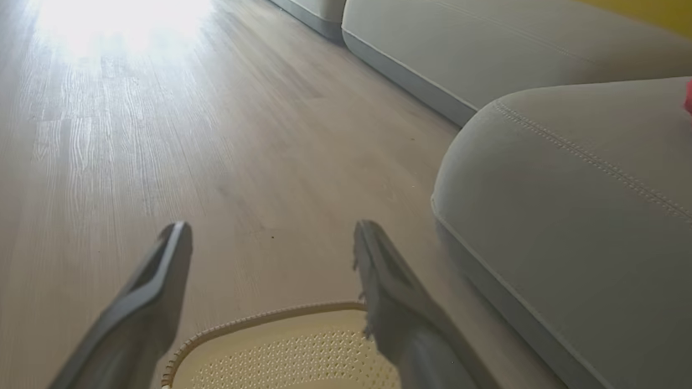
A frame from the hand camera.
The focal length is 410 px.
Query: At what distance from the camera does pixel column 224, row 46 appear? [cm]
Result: 171.9 centimeters
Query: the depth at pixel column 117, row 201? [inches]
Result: 32.9 inches
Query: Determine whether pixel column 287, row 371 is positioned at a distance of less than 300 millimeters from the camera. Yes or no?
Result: no
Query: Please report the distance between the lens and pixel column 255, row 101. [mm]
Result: 1334 millimeters
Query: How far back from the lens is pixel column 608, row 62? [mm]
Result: 958 millimeters
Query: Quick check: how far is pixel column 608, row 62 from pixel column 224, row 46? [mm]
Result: 1384 millimeters
